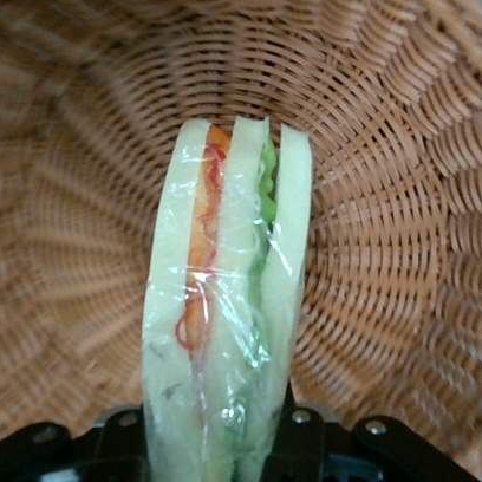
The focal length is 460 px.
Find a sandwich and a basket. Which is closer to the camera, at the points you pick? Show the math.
Sandwich: pixel (229, 236), depth ~ 13.9 cm
Basket: pixel (114, 27), depth ~ 20.3 cm
Comparison: 13.9 < 20.3
Answer: sandwich
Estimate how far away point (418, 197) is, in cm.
21.9
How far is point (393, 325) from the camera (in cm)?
23.0
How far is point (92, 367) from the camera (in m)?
0.235
